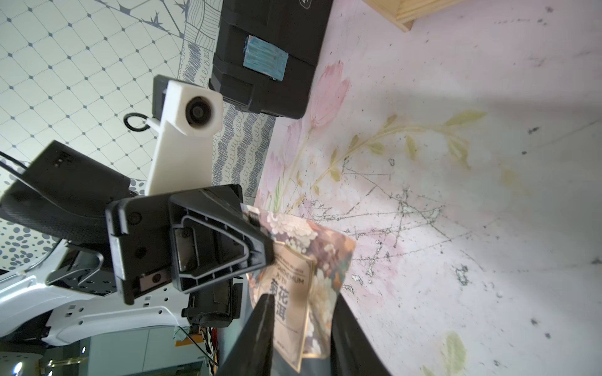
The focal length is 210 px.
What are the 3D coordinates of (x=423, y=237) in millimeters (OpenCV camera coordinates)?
(109, 44, 183)

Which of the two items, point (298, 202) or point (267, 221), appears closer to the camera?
point (267, 221)

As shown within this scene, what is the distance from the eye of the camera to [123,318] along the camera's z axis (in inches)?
13.59

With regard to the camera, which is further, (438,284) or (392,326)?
(392,326)

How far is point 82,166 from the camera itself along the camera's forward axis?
0.175 meters

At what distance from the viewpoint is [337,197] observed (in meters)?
0.296

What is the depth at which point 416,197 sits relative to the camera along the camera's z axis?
0.636 ft

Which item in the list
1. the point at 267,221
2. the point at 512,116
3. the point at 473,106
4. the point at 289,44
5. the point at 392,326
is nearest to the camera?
the point at 267,221

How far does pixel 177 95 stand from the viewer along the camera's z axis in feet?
0.458

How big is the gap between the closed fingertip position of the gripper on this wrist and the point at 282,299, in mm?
19

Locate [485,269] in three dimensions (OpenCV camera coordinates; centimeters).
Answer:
(12.8, 5.5, 14.3)

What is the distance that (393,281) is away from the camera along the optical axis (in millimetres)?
202

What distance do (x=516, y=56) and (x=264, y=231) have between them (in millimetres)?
203

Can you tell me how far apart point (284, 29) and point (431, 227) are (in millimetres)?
362

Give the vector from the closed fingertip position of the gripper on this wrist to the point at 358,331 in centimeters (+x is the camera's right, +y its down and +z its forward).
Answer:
(2.0, -0.4, -2.4)

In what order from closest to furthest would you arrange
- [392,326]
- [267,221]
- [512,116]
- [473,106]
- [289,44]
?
1. [267,221]
2. [512,116]
3. [473,106]
4. [392,326]
5. [289,44]

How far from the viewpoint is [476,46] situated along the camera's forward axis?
16.7cm

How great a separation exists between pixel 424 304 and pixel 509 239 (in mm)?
78

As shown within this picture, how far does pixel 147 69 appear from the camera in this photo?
0.492 m

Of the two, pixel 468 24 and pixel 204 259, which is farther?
pixel 468 24

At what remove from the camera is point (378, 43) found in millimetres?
269

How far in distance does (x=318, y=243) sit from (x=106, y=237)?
23.5 cm

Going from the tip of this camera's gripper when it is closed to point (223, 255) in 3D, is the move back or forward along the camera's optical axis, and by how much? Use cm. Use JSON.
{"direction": "forward", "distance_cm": 6.4}

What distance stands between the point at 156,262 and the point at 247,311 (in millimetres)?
352

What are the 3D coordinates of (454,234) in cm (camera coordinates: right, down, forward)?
(12.1, 3.6, 16.3)

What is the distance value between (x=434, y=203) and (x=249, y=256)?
0.157 meters

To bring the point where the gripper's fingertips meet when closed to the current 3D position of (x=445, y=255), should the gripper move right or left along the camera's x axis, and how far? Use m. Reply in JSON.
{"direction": "right", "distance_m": 0.116}
